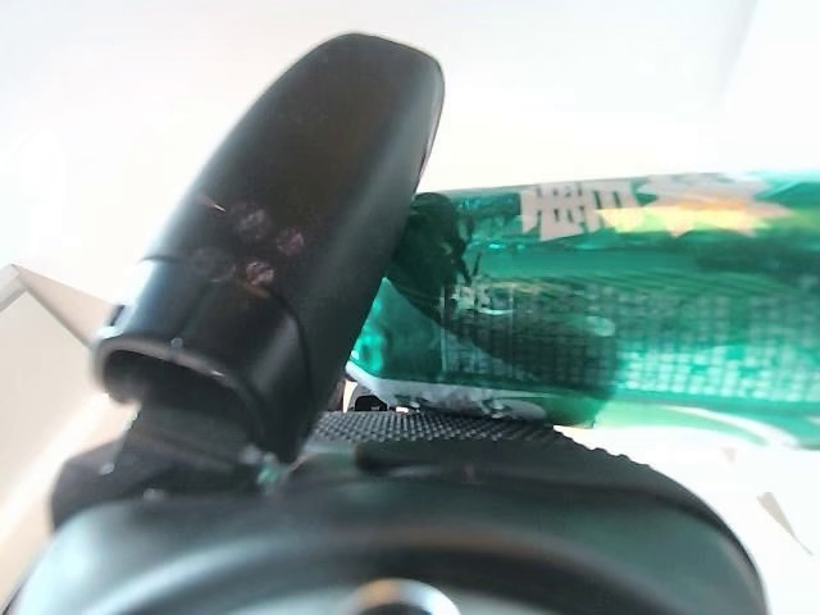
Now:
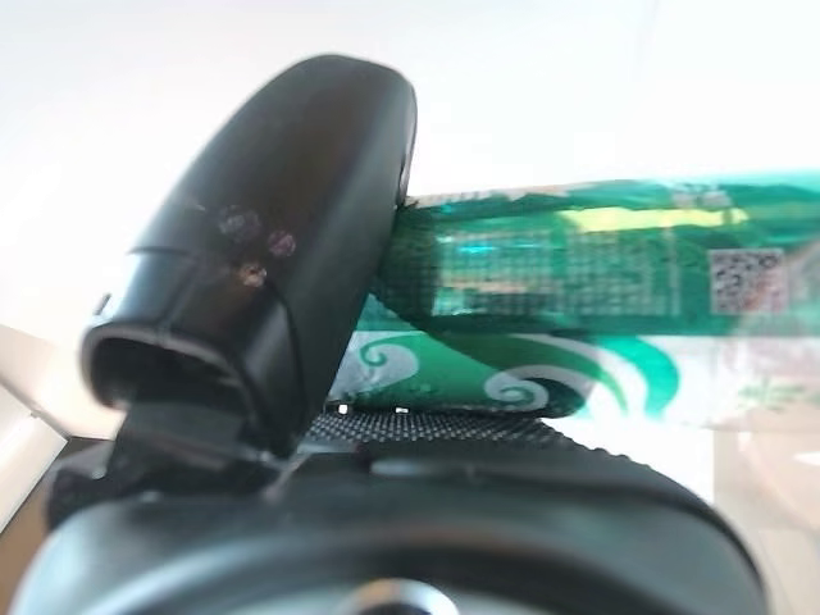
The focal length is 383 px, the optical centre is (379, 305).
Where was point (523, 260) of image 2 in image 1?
moved
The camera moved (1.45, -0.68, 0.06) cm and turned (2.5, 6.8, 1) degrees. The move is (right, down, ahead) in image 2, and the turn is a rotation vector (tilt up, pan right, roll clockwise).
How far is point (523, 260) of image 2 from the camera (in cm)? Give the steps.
In image 1: it moved, so can't triangulate
Depth by eye ≈ 8.1 cm
